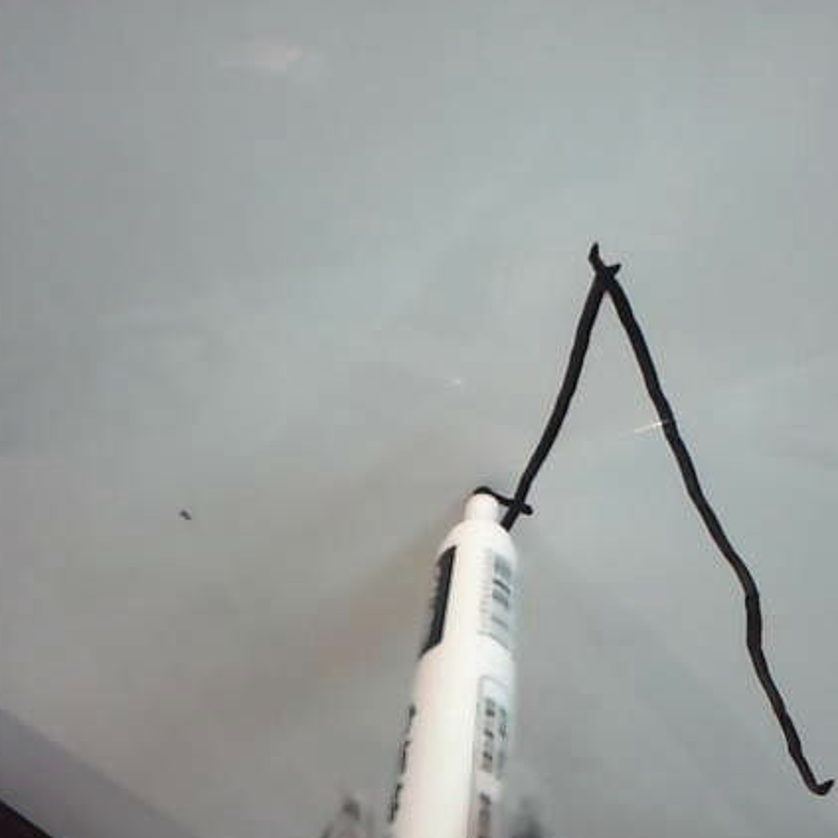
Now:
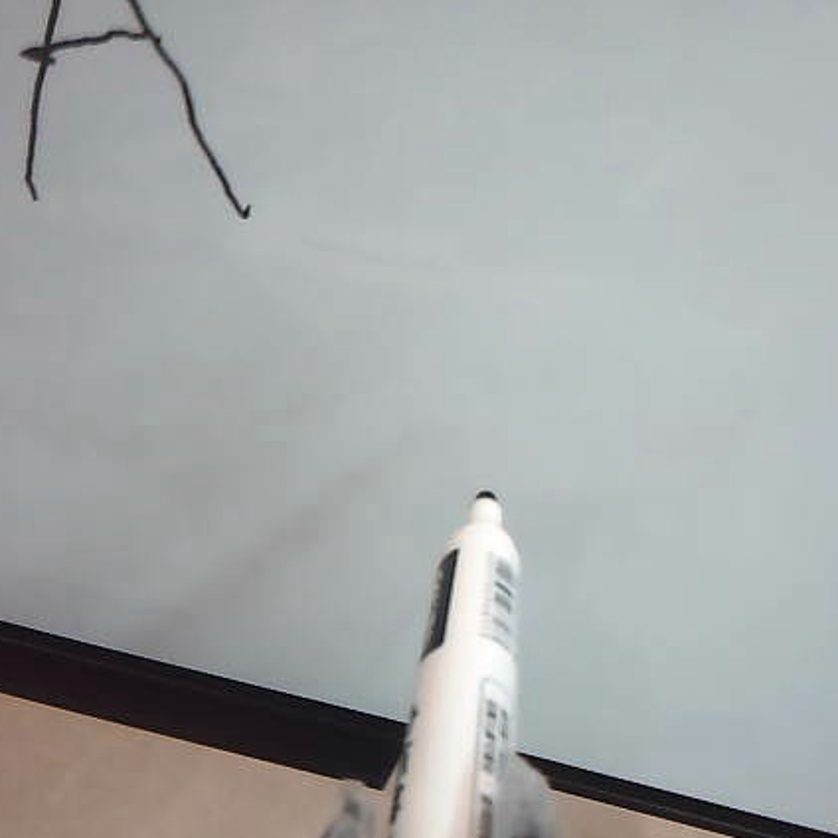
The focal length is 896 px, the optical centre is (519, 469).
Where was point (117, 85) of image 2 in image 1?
[633, 569]
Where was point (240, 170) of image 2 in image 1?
[830, 734]
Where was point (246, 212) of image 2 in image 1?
[823, 788]
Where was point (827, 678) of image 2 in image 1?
out of view
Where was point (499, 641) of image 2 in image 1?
moved
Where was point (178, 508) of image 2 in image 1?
out of view
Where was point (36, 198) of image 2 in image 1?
hidden
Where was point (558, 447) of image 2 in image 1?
out of view
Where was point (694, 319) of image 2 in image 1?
out of view
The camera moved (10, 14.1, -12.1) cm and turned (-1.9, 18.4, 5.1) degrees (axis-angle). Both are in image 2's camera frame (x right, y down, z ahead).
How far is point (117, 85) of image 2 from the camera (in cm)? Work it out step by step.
Same point in image 1: (633, 569)
Lens distortion: small
Corrected for the turn = (633, 569) rotated by (1.9, -18.4, -5.1) degrees = (350, 542)
Disparity in y = 542 − 85 = 457 px
Pixels from centre = 542 − 469 = 73 px
Depth = (focal length × move down − pixels from centre × move ahead) ÷ disparity = (896 × 14.1 − 73 × (-12.1)) ÷ 457 = (12633.6 − (-883.3)) ÷ 457 = 13516.9 ÷ 457 = 29.6 cm
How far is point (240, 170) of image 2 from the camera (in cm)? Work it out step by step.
Same point in image 1: (830, 734)
Lens distortion: small
Corrected for the turn = (830, 734) rotated by (1.9, -18.4, -5.1) degrees = (549, 673)
Disparity in y = 673 − 170 = 503 px
Pixels from centre = 673 − 469 = 204 px
Depth = (focal length × move down − pixels from centre × move ahead) ÷ disparity = (896 × 14.1 − 204 × (-12.1)) ÷ 503 = (12633.6 − (-2468.4)) ÷ 503 = 15102 ÷ 503 = 30.0 cm
